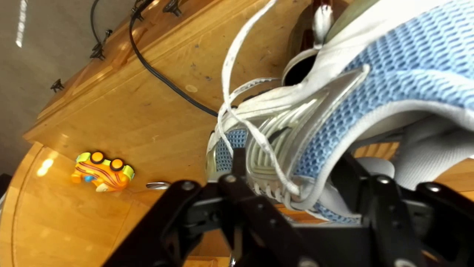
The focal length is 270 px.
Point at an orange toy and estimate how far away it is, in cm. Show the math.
Pixel: (104, 172)
Endpoints: (96, 191), (108, 159)
Apparent size = √((108 - 96)² + (191 - 159)²) = 34 px
Real size ≈ 7.6 cm
Distance = focal length × real size / apparent size = 270 × 7.6 / 34 = 60.4 cm
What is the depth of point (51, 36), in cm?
137.6
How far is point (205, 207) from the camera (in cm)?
11.5
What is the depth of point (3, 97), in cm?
189.9
